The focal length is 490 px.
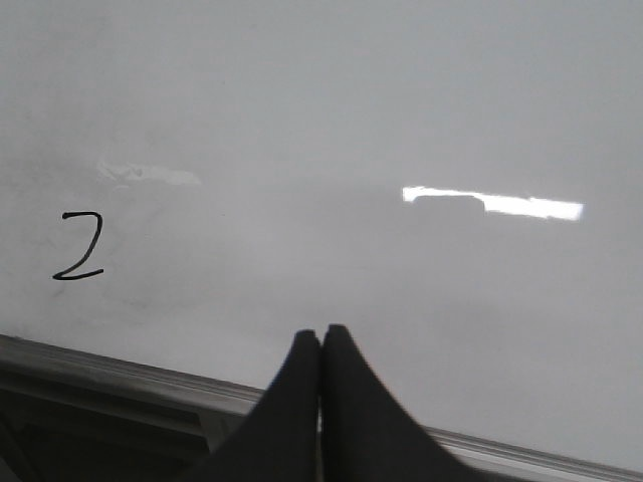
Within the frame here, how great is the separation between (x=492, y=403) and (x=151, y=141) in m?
0.269

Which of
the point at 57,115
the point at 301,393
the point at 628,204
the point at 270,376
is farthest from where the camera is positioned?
the point at 57,115

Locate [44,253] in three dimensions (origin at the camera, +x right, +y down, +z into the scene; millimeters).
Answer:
(-204, 17, 360)

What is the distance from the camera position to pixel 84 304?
0.356 metres

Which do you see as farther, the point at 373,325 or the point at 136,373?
the point at 136,373

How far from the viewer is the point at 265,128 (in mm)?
305

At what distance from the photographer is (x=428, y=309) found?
291 mm

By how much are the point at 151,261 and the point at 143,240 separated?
0.015m

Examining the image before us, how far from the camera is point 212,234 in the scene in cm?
32.3

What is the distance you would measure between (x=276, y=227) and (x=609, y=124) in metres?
0.193

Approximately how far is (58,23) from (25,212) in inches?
5.31

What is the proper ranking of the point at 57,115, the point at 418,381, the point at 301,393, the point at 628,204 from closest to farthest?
the point at 301,393 → the point at 628,204 → the point at 418,381 → the point at 57,115

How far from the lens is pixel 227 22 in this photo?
0.305 metres

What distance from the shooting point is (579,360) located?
27.3 centimetres

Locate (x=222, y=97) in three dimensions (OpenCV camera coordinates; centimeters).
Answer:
(-6.5, -8.4, 31.1)

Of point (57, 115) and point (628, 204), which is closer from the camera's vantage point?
point (628, 204)

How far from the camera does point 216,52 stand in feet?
1.013

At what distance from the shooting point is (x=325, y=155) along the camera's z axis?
0.297 m

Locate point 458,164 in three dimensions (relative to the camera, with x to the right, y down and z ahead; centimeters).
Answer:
(7.5, -3.7, 27.7)

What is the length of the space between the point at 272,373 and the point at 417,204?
144mm

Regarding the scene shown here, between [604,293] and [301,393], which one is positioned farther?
[604,293]

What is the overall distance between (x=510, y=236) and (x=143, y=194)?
9.28 inches

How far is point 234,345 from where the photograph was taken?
32.8cm
